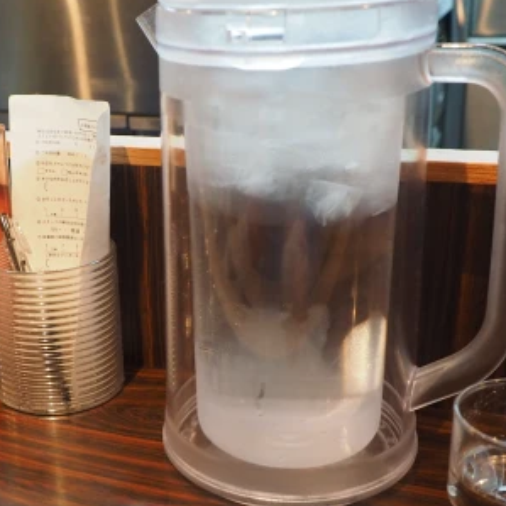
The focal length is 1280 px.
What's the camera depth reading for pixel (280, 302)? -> Approx. 647 mm
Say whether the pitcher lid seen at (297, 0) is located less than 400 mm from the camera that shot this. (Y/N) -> N
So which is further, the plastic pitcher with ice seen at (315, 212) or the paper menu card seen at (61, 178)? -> The paper menu card
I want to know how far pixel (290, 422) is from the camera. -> Approx. 663 mm
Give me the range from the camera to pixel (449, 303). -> Approx. 725 mm
